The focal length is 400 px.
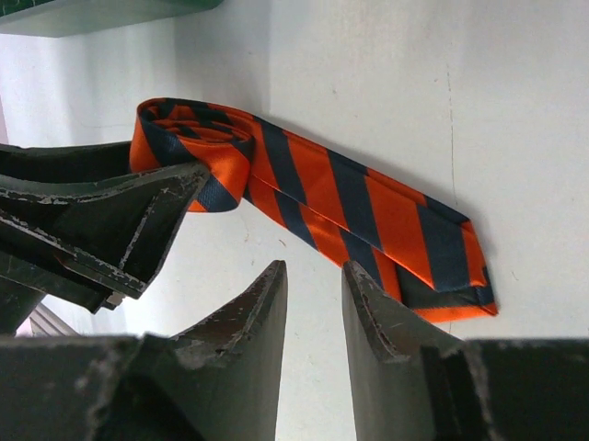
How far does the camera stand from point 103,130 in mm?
409

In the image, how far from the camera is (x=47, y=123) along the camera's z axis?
0.501 metres

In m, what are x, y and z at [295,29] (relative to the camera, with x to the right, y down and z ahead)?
(0.001, -0.112, 0.232)

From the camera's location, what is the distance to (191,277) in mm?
360

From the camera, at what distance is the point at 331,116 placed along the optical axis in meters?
0.228

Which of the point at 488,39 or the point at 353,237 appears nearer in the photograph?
the point at 488,39

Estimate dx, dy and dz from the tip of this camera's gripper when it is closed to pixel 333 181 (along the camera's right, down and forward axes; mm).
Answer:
(16, -40, 76)

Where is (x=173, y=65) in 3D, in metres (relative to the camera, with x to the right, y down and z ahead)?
(-0.094, -0.121, 0.313)

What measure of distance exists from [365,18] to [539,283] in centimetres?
15.5

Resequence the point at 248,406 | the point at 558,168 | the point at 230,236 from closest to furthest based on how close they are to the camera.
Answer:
1. the point at 248,406
2. the point at 558,168
3. the point at 230,236

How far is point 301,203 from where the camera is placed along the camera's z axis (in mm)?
243

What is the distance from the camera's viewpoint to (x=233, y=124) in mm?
263

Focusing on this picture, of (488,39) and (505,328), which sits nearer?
(488,39)

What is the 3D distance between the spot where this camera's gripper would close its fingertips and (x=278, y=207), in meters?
0.116

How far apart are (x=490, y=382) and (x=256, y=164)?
24.0cm

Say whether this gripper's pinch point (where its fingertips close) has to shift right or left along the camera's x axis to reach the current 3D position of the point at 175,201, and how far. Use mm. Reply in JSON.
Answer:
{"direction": "left", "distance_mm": 76}

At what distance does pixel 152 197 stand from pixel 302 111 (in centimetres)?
10.0

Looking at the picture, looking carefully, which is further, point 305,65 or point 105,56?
point 105,56

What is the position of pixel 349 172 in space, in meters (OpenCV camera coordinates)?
(0.031, -0.027, 0.220)

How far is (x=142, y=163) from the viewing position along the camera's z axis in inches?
9.41

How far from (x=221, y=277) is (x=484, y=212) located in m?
0.217

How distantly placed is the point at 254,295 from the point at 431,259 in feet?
0.379

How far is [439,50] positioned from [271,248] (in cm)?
16.7

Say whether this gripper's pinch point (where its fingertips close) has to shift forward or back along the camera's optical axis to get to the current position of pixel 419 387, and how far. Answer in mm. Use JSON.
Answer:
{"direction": "back", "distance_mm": 105}

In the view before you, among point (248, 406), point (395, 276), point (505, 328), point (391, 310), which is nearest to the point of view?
point (248, 406)

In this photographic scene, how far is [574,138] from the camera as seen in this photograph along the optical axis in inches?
6.05

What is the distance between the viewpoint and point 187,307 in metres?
0.376
